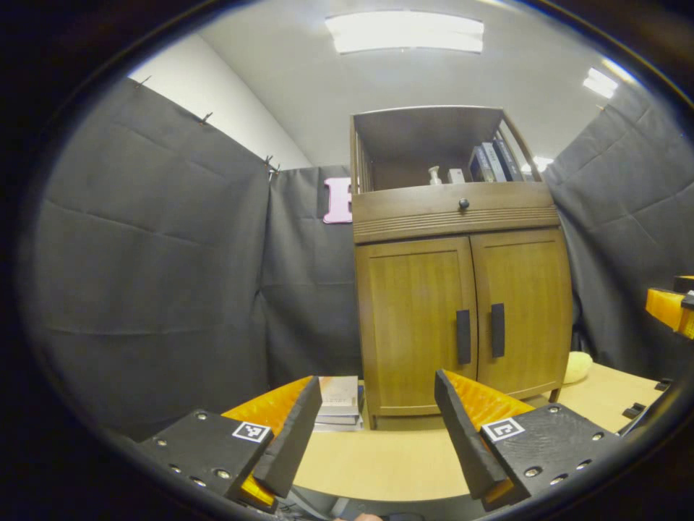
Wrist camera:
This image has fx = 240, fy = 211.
Judging by eye, the spot at pixel (417, 140) is 76.4 centimetres from the camera.
Comparing how far the spot at pixel (473, 403) and the spot at pixel (405, 109) are from the camera, the farther is the spot at pixel (405, 109).
Judging by eye, the spot at pixel (375, 227) is 53.7 centimetres from the camera.
When the spot at pixel (283, 197) and the spot at pixel (508, 156) are compared by distance to the camera, the closer is the spot at pixel (508, 156).
